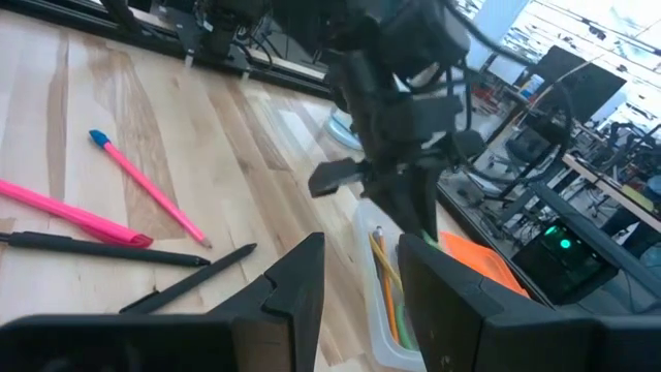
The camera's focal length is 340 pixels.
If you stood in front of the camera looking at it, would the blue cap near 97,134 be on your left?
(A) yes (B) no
(B) no
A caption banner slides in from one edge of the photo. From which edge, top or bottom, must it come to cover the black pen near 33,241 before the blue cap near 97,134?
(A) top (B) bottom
(B) bottom
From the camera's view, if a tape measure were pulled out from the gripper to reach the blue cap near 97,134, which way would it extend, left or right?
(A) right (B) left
(B) left
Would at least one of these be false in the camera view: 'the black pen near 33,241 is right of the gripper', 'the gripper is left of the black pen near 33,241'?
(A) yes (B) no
(A) yes
